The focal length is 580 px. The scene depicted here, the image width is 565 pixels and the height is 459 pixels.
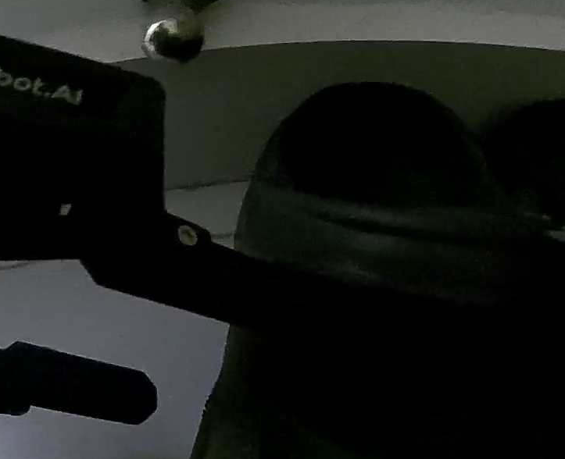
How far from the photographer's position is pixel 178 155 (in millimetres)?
226

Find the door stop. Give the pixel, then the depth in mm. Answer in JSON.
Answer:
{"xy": [178, 0], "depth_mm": 178}

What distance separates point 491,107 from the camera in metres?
0.217

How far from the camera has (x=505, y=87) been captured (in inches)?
8.29

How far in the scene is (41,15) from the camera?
19.4cm
